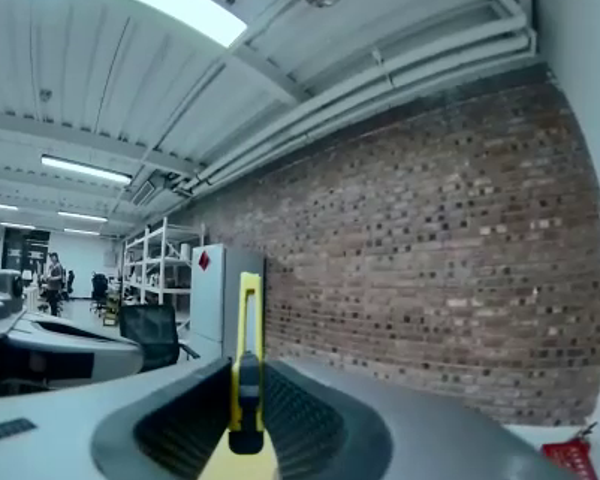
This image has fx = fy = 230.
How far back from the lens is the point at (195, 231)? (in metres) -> approx. 2.867 m
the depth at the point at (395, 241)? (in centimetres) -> approx. 154.1 cm
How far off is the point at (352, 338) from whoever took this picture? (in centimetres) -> approx. 161.2 cm
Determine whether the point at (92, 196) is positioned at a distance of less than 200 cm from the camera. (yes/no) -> no
